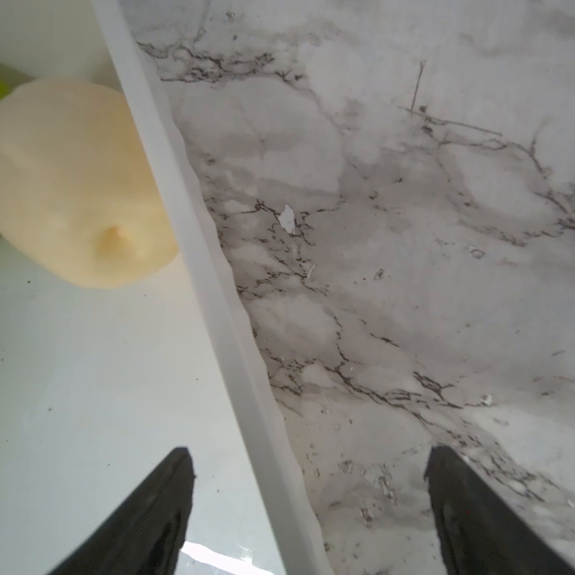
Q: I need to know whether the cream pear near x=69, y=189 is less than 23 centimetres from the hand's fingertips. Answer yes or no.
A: Yes
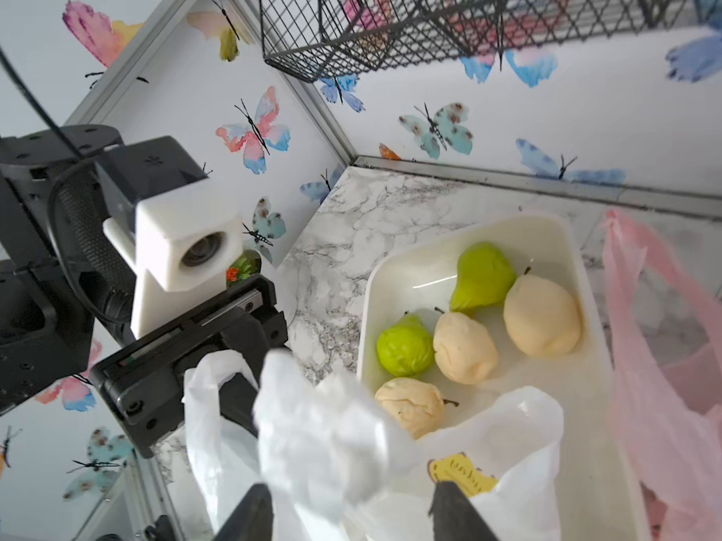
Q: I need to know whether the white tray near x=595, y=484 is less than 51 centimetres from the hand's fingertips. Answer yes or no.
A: Yes
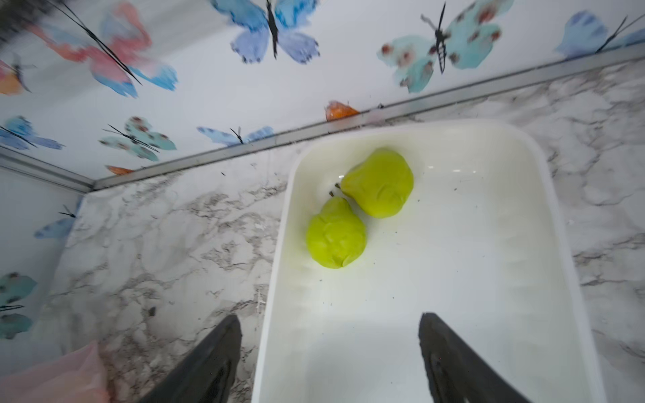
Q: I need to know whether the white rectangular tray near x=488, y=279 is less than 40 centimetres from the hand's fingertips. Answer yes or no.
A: Yes
